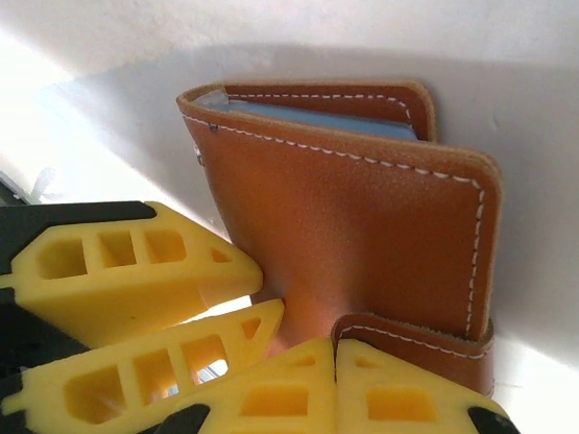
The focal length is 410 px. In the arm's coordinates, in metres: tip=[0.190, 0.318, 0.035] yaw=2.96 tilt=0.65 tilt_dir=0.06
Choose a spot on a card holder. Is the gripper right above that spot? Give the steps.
Card holder: pixel (367, 230)
Going straight down, the gripper lands at: (391, 294)
Gap right in the picture ≈ 0.001 m
Gap up in the picture ≈ 0.034 m
Picture right, in the arm's axes = (cos(yaw), sin(yaw)) = (cos(2.96), sin(2.96)) = (-0.984, 0.181)
Picture up, in the arm's axes = (-sin(yaw), cos(yaw)) = (-0.181, -0.984)
Move = gap right × picture right + gap up × picture up = 0.001 × (-0.984, 0.181) + 0.034 × (-0.181, -0.984) = (-0.007, -0.033) m
Target = tip + move = (0.190, 0.318) + (-0.007, -0.033) = (0.183, 0.285) m
Length of the move = √((-0.007)² + (-0.033)²) = 0.034 m
Lined up (within 0.02 m)? 0.034 ≥ 0.02, so no
